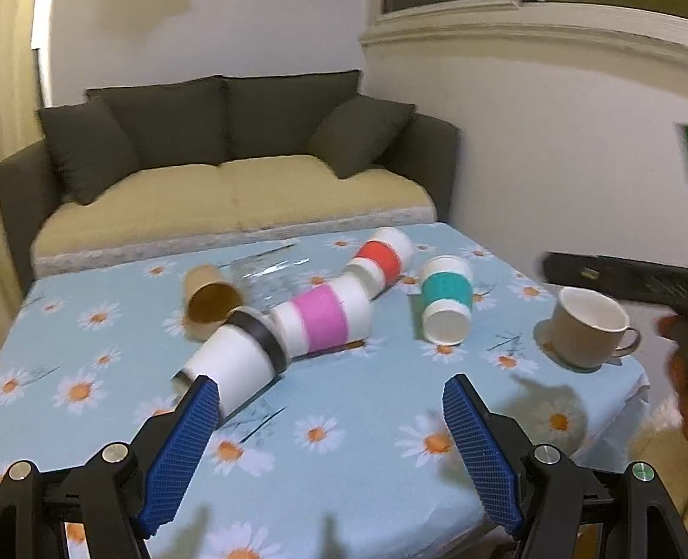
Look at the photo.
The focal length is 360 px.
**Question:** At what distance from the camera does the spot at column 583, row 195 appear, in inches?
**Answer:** 27.2 in

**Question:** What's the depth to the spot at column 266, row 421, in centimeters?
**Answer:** 29.8 cm

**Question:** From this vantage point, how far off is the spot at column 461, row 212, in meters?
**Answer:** 1.097 m

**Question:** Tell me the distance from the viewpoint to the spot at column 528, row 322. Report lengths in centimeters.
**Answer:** 44.6 cm

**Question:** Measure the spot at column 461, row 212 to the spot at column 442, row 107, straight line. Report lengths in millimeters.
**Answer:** 356 mm

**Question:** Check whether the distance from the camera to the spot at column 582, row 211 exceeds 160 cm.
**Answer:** Nope

